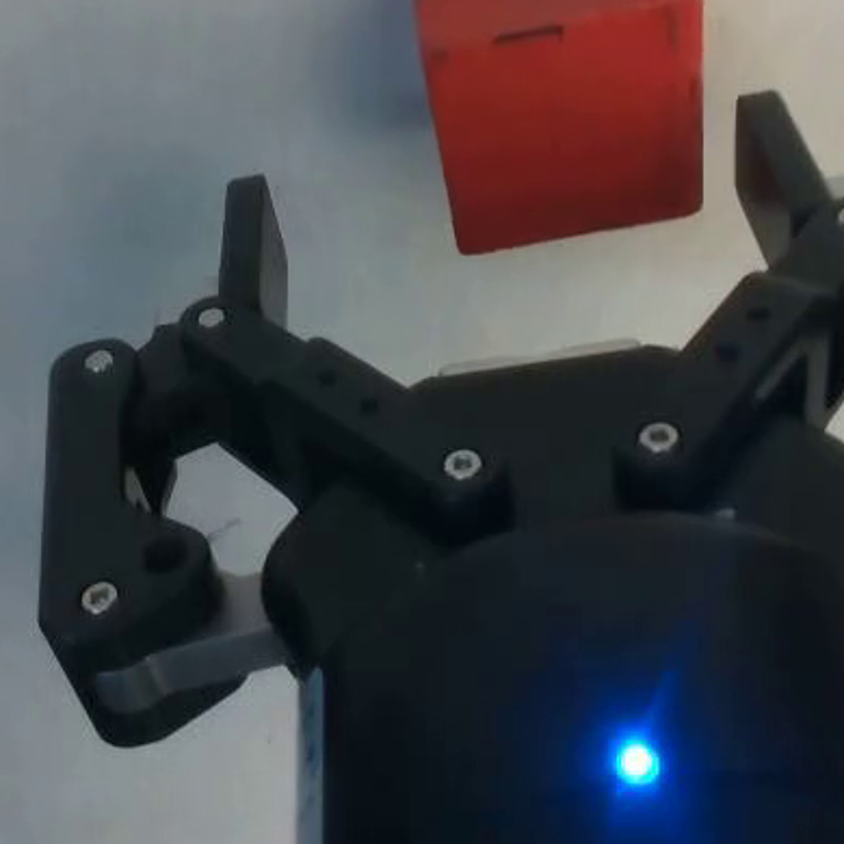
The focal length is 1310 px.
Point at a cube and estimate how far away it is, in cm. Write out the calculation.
Position in the image: (555, 59)
Opposite edges: (425, 87), (701, 37)
Span in pixels = sqrt((701 - 425)^2 + (87 - 37)^2) = 280 px
Physical span ≈ 4.9 cm
Depth = focal length * physical span / span in pixels = 1310 * 4.9 / 280 = 22.9 cm
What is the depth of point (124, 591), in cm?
14.5
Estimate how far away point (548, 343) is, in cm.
35.2
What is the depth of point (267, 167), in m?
0.311
